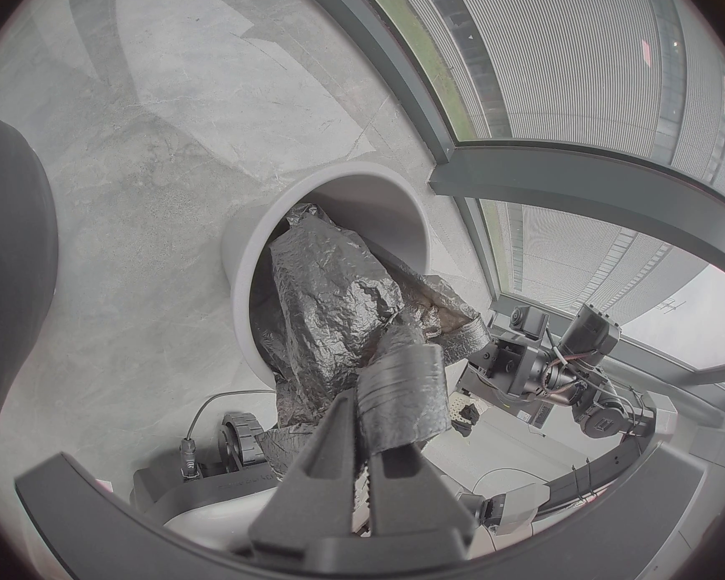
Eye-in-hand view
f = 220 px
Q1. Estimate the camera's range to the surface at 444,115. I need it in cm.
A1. About 46.6 centimeters.

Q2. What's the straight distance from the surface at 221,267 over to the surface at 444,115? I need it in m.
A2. About 0.657 meters.

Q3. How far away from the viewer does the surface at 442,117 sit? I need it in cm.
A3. About 47.5 centimeters.

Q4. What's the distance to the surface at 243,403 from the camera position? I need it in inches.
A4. About 16.1 inches.

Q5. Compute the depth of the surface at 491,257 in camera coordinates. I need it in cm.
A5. About 112.6 centimeters.

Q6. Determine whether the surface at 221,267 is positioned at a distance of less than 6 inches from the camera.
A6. No.

